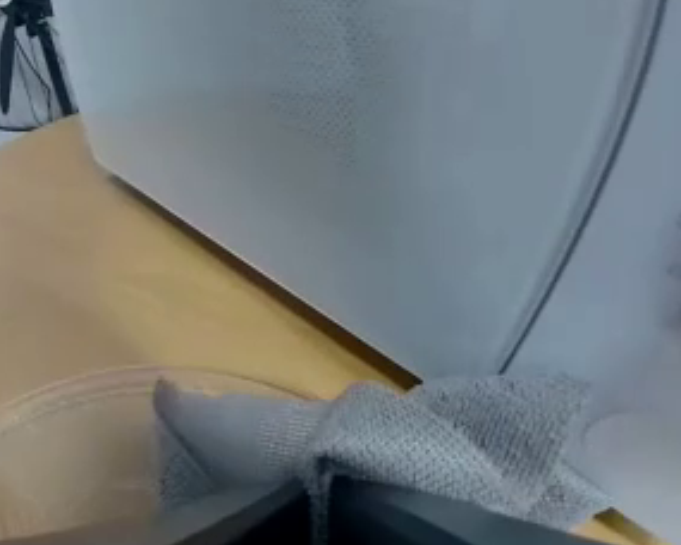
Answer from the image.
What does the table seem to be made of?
It seems to be made of light wood.
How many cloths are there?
Just one
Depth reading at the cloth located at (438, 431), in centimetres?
about 9.5 centimetres
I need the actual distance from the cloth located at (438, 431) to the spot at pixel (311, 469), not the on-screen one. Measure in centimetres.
about 3.8 centimetres
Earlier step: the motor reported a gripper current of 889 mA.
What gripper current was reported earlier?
The reported gripper current was 889 mA.
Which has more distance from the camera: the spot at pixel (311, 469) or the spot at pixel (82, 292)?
the spot at pixel (82, 292)
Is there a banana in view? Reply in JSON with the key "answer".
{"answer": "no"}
